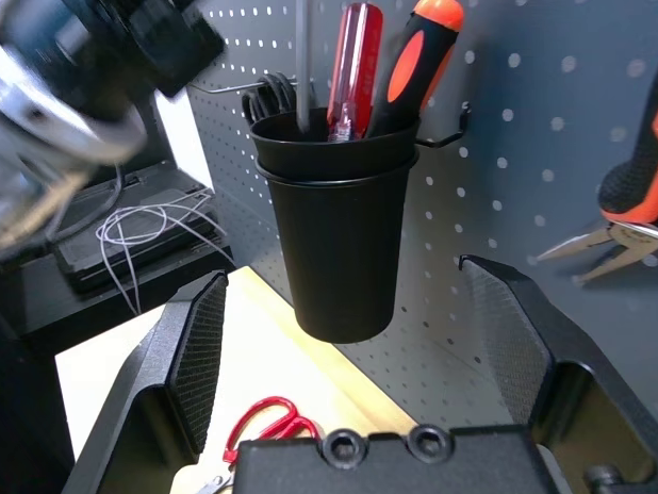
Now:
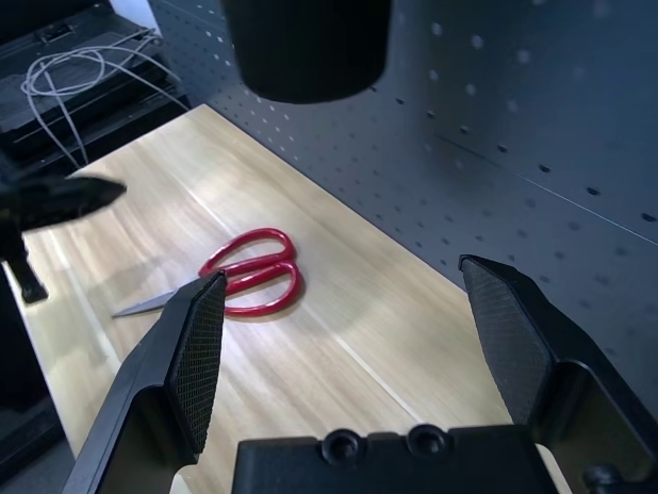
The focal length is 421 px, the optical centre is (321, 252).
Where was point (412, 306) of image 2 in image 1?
hidden
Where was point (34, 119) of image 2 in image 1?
[102, 261]
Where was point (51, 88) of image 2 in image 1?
[120, 236]
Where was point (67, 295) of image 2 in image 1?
hidden
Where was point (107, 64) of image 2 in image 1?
[168, 219]
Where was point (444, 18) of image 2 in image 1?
[433, 270]
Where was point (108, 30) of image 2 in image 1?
[171, 185]
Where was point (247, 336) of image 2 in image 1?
hidden
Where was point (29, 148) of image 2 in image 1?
[90, 285]
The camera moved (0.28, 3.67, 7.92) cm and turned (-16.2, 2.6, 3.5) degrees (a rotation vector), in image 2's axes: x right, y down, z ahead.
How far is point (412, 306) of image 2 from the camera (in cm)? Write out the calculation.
Match in image 1: hidden, so can't triangulate
Depth by eye ≈ 30.4 cm
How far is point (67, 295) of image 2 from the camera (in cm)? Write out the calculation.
Match in image 1: hidden, so can't triangulate
Depth by eye ≈ 35.0 cm
